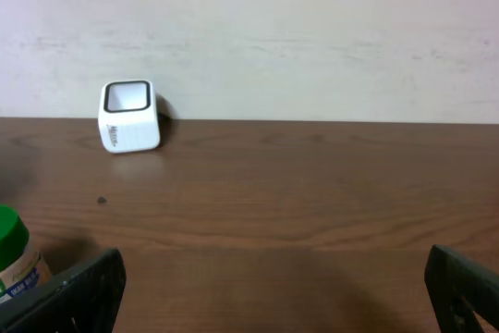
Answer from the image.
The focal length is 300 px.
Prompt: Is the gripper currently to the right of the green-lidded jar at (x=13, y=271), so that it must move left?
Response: yes

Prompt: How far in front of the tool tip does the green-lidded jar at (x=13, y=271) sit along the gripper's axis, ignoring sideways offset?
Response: 8.7 cm

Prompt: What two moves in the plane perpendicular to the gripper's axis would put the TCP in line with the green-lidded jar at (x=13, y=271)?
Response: left 18.3 cm, down 8.5 cm

